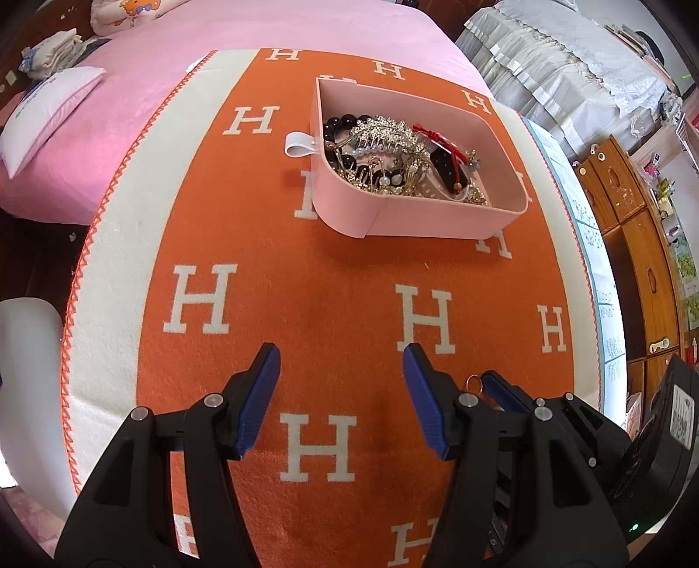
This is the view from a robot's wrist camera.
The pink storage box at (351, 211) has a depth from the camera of 16 cm.
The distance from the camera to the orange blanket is 17 cm.
